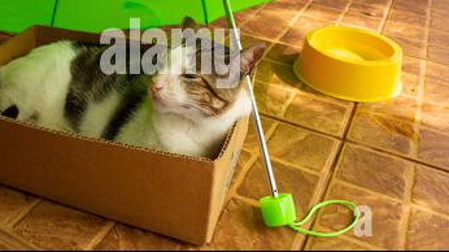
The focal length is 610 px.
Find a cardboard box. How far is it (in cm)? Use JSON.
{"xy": [78, 159], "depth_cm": 71.6}
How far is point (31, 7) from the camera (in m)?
0.890
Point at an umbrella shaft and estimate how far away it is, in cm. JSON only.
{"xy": [238, 40], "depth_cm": 80.6}
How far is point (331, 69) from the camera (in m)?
1.027
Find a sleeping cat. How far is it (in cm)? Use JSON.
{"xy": [123, 98], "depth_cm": 85.0}
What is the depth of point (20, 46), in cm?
94.8
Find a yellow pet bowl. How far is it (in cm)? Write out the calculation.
Position in the image: (351, 64)
Edges: (300, 55), (400, 73)
Size in the image = sqrt((400 - 300)^2 + (73 - 55)^2) = 102 px
True size ≈ 17.2 cm
Depth = focal length * true size / size in the image = 610 * 17.2 / 102 = 102.9 cm
